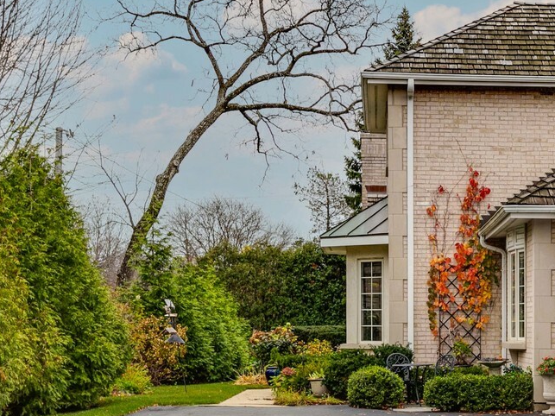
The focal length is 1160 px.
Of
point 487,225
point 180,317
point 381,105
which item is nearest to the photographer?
point 487,225

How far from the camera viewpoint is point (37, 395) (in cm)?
2056

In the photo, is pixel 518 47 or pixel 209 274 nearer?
pixel 518 47

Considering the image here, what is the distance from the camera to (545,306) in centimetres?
1911

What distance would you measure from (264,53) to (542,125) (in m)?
16.0

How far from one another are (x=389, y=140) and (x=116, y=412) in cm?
750

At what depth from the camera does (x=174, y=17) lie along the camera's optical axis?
125 feet

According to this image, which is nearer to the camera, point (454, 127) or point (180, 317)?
point (454, 127)

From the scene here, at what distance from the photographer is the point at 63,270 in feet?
71.2

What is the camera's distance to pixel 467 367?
22082 millimetres

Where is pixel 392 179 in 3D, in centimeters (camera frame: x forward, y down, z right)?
(2353, -59, 233)

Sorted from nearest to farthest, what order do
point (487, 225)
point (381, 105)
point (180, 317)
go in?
1. point (487, 225)
2. point (381, 105)
3. point (180, 317)

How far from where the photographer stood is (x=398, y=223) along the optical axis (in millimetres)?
23609

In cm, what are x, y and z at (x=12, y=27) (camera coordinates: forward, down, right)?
(2686, -404, -584)

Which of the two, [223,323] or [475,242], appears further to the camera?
[223,323]

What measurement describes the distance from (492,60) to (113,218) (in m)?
25.3

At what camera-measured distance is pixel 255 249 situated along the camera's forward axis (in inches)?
1627

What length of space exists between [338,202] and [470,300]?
3271 centimetres

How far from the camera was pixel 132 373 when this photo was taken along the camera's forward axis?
27739mm

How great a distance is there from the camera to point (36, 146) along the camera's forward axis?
71.9 ft

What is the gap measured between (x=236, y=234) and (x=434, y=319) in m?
41.2

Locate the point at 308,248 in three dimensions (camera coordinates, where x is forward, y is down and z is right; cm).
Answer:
(4028, 141, 109)

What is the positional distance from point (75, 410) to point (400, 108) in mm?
8563
